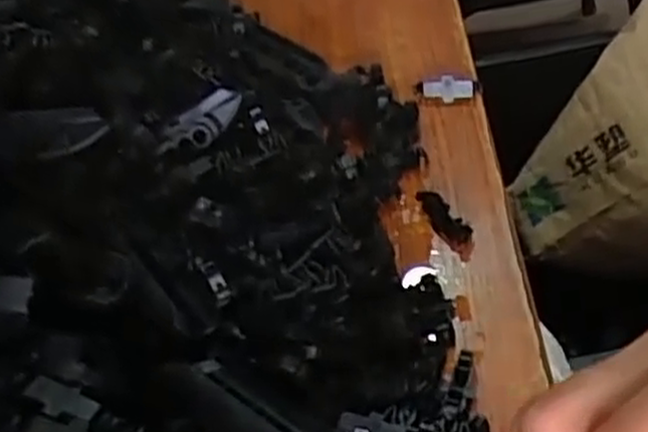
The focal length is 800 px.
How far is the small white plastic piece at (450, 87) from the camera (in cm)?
42.0
